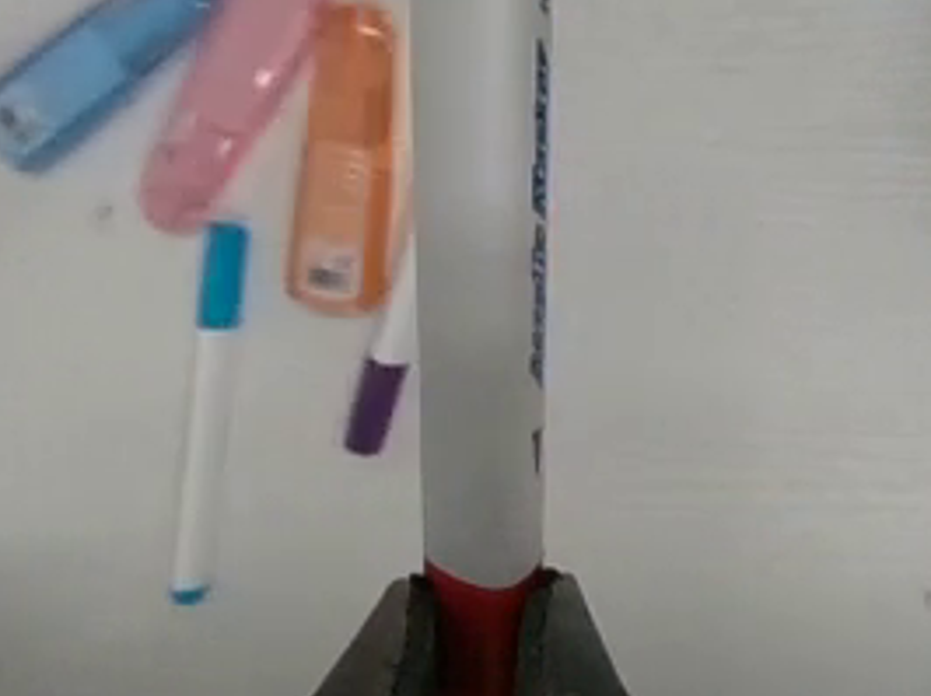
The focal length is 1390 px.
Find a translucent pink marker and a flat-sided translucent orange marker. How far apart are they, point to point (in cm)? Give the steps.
Translucent pink marker: at (257, 47), depth: about 37.6 cm
Flat-sided translucent orange marker: at (341, 225), depth: about 38.6 cm
Gap across the image: about 5.2 cm
Depth gap = 38.6 - 37.6 = 1.0 cm
Total distance = sqrt(gap across the image^2 + depth gap^2) = sqrt(5.2^2 + 1.0^2) = 5.3 cm
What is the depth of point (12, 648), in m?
0.466
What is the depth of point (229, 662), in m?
0.451
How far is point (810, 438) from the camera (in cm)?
39.0
